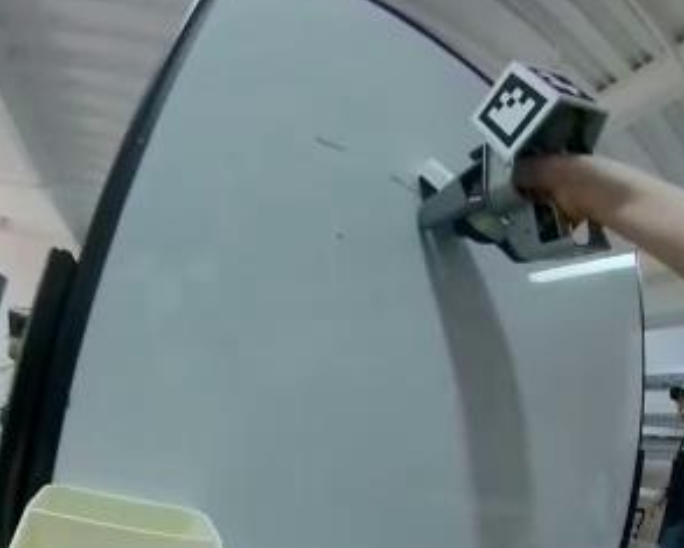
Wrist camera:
**Question:** Tell me the distance from the camera to the point at (309, 120). [inches] Leave out the unit.
**Answer:** 15

**Question:** Measure the straight-line distance from the point at (512, 472) to the point at (82, 138). [inches] Leave out the unit.
**Answer:** 129

**Question:** Camera distance of the point at (145, 509)? [inches] Leave out the unit.
**Answer:** 7

